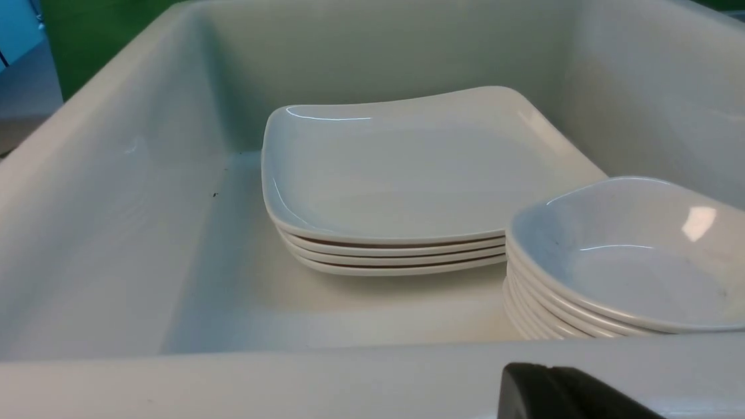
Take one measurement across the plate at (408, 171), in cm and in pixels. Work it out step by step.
Real size ≈ 23.7 cm
Edge pixels: (263, 185), (580, 153)
Apparent size = √((580 - 263)² + (185 - 153)²) = 319 px
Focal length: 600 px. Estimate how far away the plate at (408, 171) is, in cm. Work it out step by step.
Distance = focal length · real size / apparent size = 600 · 23.7 / 319 = 44.6 cm
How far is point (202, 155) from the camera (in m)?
0.49
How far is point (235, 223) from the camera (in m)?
0.47
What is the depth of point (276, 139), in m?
0.49
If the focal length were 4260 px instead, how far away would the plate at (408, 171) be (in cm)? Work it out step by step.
Distance = focal length · real size / apparent size = 4260 · 23.7 / 319 = 316.5 cm
